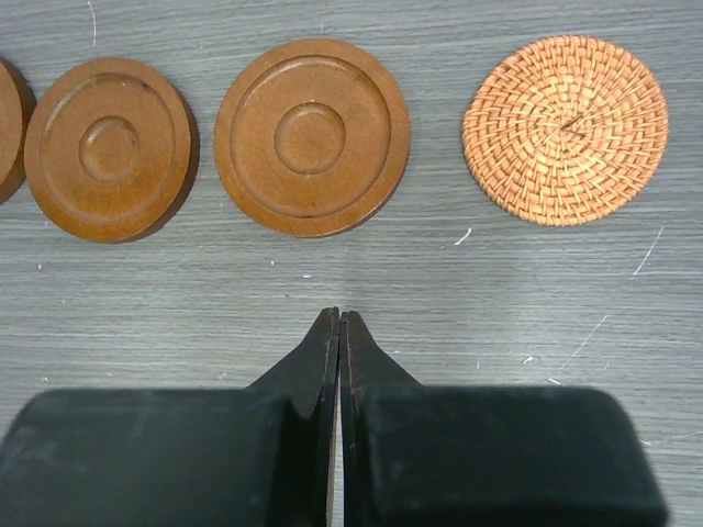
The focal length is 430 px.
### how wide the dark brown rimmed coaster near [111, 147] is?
Somewhere near 10.8 cm.

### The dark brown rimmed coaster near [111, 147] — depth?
25.8 cm, roughly.

